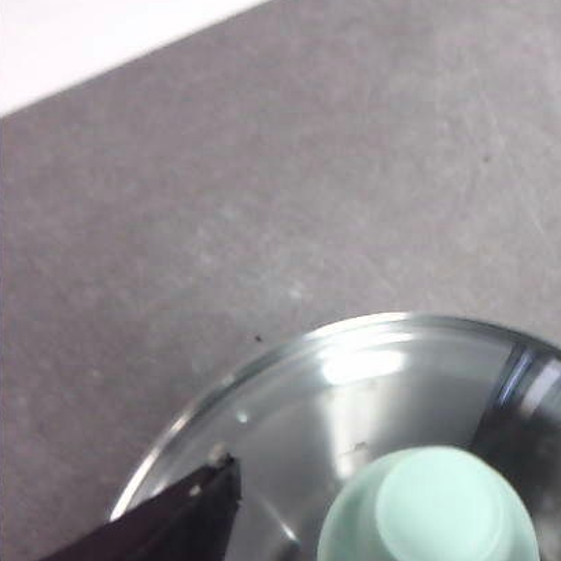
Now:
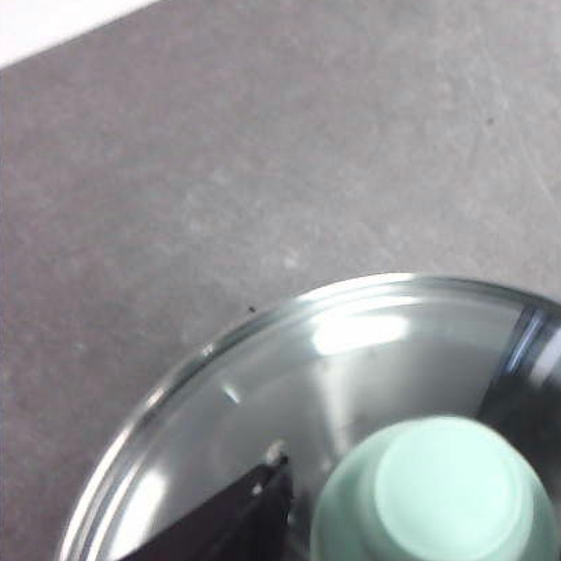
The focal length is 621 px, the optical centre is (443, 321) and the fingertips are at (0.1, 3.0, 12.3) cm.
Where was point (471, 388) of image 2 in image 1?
[465, 418]
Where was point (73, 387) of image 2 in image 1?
[88, 412]
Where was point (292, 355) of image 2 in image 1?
[300, 387]
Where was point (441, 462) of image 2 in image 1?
[435, 488]
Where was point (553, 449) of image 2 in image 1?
[539, 475]
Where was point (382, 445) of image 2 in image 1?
[381, 471]
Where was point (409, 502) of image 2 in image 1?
[406, 522]
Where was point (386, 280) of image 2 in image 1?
[386, 319]
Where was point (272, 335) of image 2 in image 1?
[282, 368]
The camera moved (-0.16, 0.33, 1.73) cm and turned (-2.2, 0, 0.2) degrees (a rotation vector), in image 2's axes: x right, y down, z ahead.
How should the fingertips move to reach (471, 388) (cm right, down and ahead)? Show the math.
In image 1: (465, 418)
Lens distortion: small
Without the rotation = (465, 418) rotated by (2.2, 0, -0.2) degrees = (465, 394)
Disparity in x = 465 - 471 = -6 px, too small to triangulate
Estimated depth ≈ 17.9 cm
Right of the camera = (x - centre x) * depth / focal length = (471 - 443) * 17.9 / 621 = 0.8 cm
Down from the camera = (y - centre y) * depth / focal length = (388 - 321) * 17.9 / 621 = 1.9 cm
From the fingertips = (right, down, depth) - fingertips = (0.8, 1.9, 17.9) - (0.1, 3.0, 12.3) = (0.7, -1.1, 5.6) cm
Is that point where the fingertips would close? no
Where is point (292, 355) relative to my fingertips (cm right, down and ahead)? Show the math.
In image 1: (300, 387)
Lens distortion: small
Without the rotation = (300, 387) rotated by (2.2, 0, -0.2) degrees = (301, 363)
Disparity in x = 301 - 292 = 9 px, too small to triangulate
Estimated depth ≈ 16.9 cm
Right of the camera = (x - centre x) * depth / focal length = (292 - 443) * 16.9 / 621 = -4.1 cm
Down from the camera = (y - centre y) * depth / focal length = (355 - 321) * 16.9 / 621 = 0.9 cm
From the fingertips = (right, down, depth) - fingertips = (-4.1, 0.9, 16.9) - (0.1, 3.0, 12.3) = (-4.2, -2.1, 4.6) cm
Is that point where the fingertips would close? no
